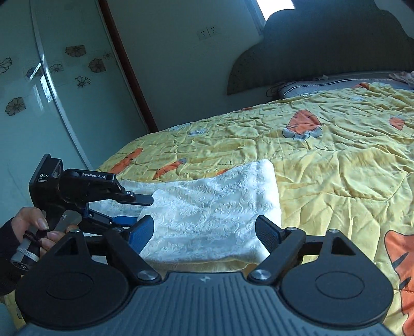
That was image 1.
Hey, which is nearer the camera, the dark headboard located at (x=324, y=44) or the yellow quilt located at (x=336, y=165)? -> the yellow quilt
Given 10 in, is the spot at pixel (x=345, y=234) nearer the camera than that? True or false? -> true
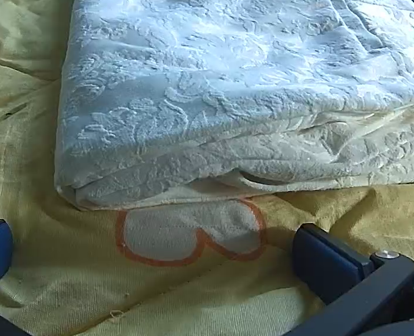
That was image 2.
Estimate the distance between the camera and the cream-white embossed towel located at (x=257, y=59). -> 7.8 in
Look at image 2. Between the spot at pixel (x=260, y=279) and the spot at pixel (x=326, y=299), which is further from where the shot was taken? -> the spot at pixel (x=260, y=279)
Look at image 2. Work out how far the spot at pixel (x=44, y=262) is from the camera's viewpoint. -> 5.5 in
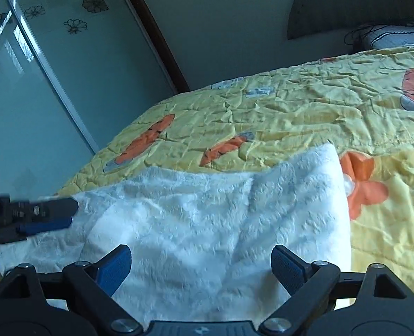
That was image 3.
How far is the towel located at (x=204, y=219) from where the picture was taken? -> 9.6 in
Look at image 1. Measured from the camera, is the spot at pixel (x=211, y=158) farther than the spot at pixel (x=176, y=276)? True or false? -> true
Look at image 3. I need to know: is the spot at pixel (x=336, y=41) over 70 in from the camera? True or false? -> false
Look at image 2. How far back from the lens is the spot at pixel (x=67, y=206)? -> 6.0 in
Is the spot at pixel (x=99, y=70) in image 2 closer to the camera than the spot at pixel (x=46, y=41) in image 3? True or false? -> true
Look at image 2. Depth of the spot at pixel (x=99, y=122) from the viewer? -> 5.9 in
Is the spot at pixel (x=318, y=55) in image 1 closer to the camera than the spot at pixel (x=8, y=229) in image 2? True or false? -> false
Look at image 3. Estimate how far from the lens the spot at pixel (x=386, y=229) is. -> 6.7 in
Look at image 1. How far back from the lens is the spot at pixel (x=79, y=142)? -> 38.7 in
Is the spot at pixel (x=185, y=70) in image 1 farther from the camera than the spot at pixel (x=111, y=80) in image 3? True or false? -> true
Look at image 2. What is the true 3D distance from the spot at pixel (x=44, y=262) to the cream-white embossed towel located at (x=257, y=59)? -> 5.0 in
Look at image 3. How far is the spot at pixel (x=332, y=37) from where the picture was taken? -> 44.1 in
